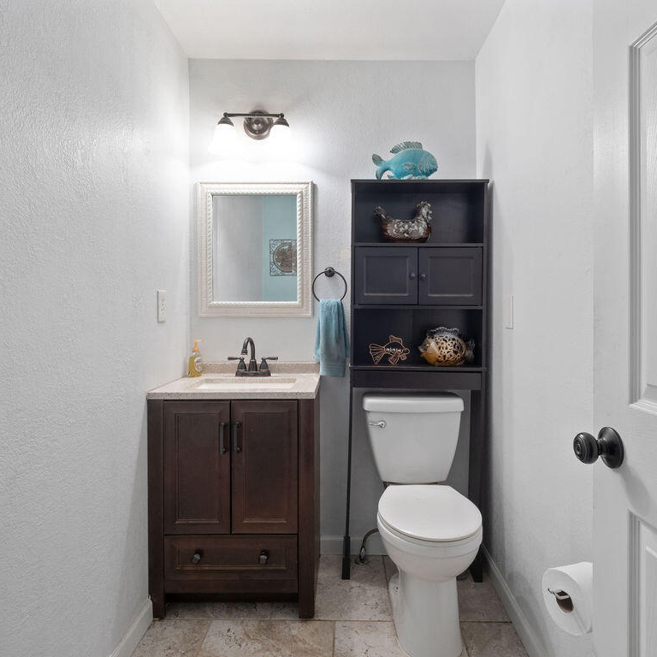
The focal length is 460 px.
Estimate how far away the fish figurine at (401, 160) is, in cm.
202.0
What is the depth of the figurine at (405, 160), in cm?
202.0
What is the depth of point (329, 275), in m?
2.09
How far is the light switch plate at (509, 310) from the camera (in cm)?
173.0
